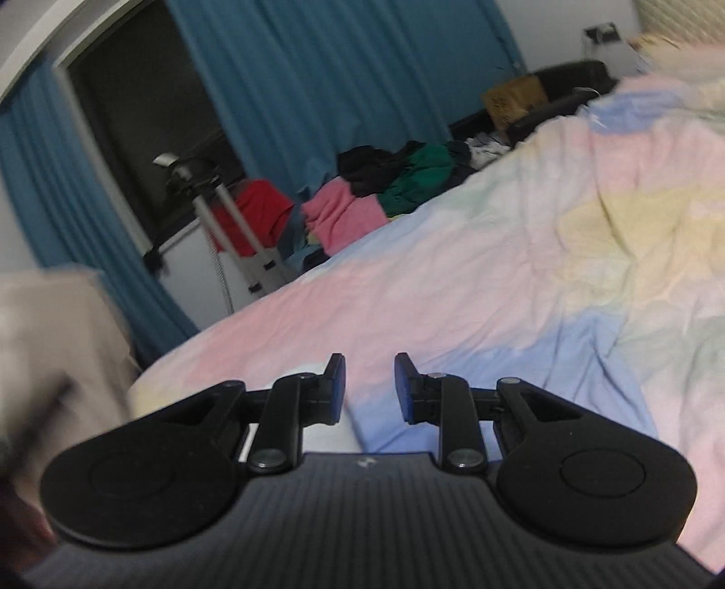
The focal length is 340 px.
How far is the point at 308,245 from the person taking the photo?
1.423 m

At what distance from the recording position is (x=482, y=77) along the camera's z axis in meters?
1.583

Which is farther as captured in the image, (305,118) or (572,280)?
(305,118)

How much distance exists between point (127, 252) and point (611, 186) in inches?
75.83

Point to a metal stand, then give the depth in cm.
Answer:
(227, 212), 123.5 cm

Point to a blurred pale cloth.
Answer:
(50, 344)

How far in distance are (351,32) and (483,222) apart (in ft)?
4.913

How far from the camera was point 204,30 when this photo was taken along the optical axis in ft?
3.915

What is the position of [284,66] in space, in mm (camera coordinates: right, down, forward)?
(-409, -1050, 1344)

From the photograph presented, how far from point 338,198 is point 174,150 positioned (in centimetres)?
102.2

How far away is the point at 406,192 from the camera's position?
1195mm

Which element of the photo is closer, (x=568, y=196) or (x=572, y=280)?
(x=572, y=280)

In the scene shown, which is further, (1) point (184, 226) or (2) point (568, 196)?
(1) point (184, 226)

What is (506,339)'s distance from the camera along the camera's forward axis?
305 mm

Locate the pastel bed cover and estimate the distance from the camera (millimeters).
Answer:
[499, 272], 394 millimeters

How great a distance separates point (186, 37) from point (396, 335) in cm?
177.1

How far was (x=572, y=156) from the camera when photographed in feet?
1.753

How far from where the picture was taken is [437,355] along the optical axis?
0.331 metres

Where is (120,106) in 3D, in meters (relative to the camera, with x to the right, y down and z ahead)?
(-1.436, -1.026, 1.338)

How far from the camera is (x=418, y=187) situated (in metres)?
1.164
